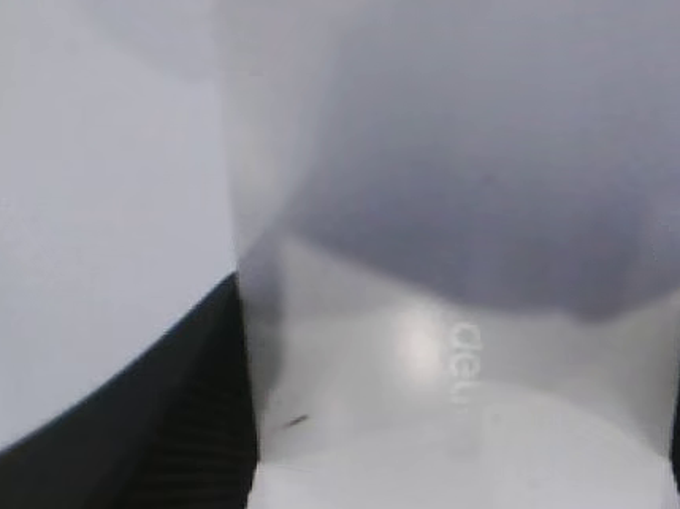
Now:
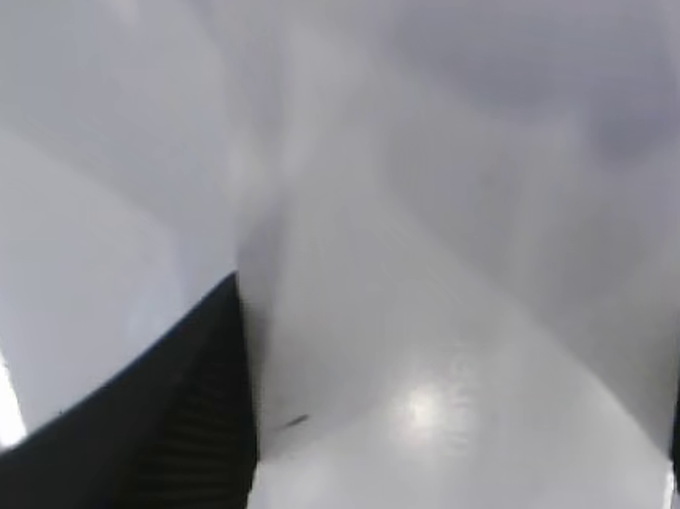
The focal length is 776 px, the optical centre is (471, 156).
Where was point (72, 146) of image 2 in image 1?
[213, 103]
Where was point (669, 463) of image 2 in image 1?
moved
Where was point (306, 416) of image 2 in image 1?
moved
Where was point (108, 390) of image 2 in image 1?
on the gripper
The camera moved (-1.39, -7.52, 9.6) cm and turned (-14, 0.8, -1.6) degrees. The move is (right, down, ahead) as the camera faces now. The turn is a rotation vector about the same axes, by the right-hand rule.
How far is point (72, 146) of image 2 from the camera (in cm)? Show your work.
Same point in image 1: (213, 103)
Lens distortion: small
With the camera's turn undone = (213, 103) rotated by (14, -0.8, 1.6) degrees = (192, -103)
Parallax in y = -103 - 146 = -249 px
Pixels from centre = -103 - 156 = -259 px
Depth = (focal length × move down - pixels from centre × move ahead) / parallax = (776 × (-7.52) - (-259) × 9.6) / (-249) = (-5835.52 - (-2486.4)) / (-249) = -3349.12 / (-249) = 13.5 cm
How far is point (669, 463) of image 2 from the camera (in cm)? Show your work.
Same point in image 1: it moved, so can't triangulate
Estimated depth ≈ 11.2 cm
